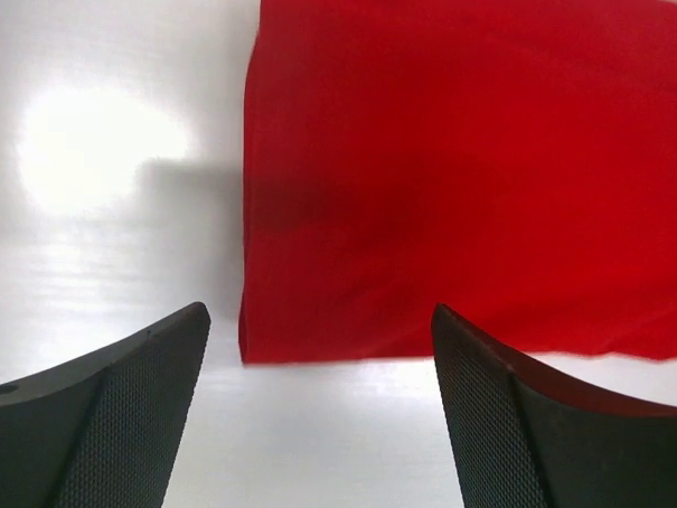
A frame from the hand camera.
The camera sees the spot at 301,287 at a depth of 7.8 in.
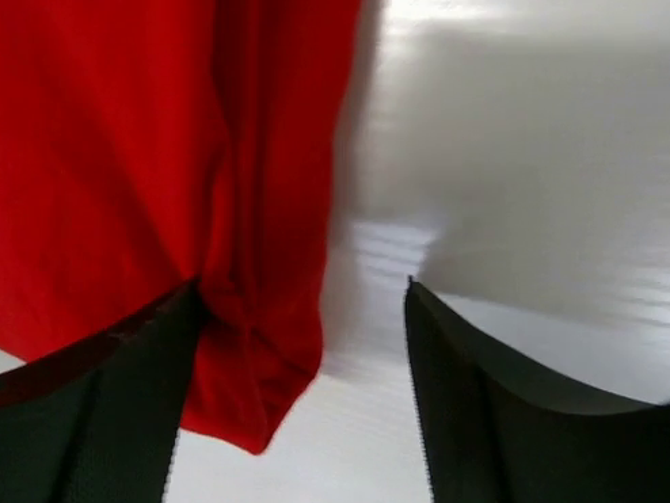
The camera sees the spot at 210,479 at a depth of 9.6 in.
